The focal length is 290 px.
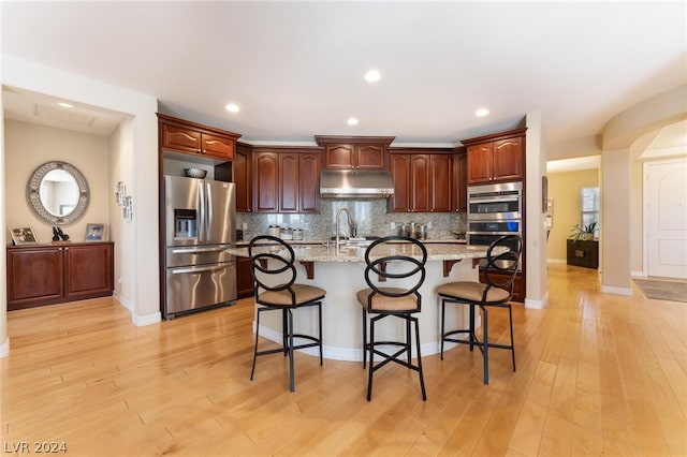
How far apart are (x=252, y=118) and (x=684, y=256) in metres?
8.36

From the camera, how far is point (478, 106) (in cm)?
368

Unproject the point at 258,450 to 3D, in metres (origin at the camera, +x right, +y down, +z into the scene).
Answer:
(-0.44, 1.13, 1.49)

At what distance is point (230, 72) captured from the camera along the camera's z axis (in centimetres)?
281

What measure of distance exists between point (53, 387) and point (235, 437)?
1561 millimetres

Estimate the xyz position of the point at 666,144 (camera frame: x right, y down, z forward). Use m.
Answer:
(6.02, -1.57, 5.44)

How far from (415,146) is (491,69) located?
8.54 ft

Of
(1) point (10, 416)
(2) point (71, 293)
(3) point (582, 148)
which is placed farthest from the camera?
(3) point (582, 148)

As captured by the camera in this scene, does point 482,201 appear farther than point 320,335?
Yes

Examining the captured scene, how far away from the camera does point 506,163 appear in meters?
4.25

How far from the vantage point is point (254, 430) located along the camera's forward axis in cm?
163

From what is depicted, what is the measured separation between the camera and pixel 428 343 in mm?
2557

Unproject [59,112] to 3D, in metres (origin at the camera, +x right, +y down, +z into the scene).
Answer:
(-3.58, -1.47, 3.68)

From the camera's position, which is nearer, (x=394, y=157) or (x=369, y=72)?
(x=369, y=72)

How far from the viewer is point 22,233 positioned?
406 cm

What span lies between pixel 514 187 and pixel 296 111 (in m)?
3.21

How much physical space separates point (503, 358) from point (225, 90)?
381 centimetres

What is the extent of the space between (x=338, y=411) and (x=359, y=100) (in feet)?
10.4

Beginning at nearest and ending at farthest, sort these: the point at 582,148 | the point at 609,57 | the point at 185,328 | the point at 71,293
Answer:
1. the point at 609,57
2. the point at 185,328
3. the point at 71,293
4. the point at 582,148

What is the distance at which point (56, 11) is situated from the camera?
6.56 feet

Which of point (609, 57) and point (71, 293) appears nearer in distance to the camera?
point (609, 57)

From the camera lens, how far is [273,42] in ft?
7.66

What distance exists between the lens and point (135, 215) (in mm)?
3336
